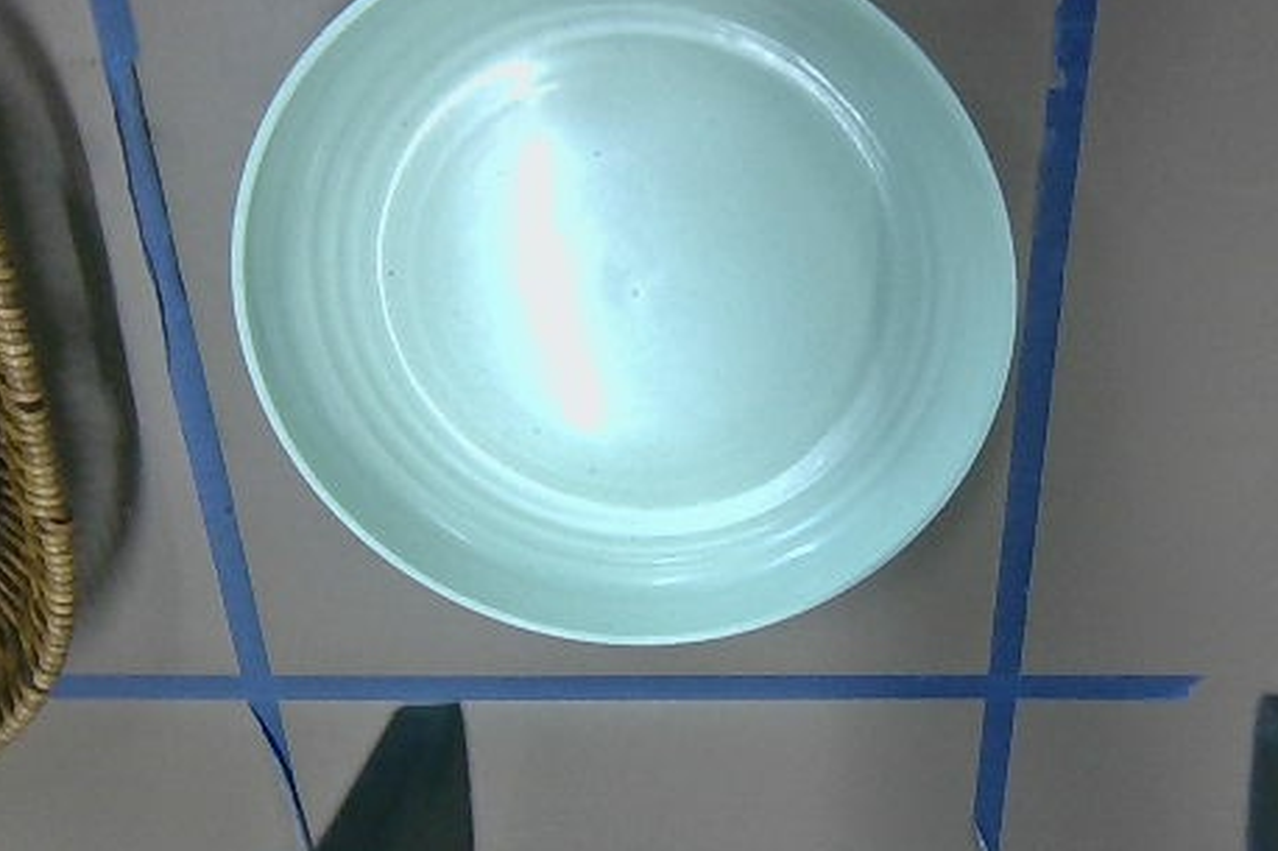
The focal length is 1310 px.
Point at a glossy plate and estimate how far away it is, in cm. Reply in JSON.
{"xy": [626, 260], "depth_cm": 34.0}
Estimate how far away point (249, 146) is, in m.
0.332
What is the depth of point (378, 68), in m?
0.308
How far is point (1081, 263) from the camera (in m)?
0.347
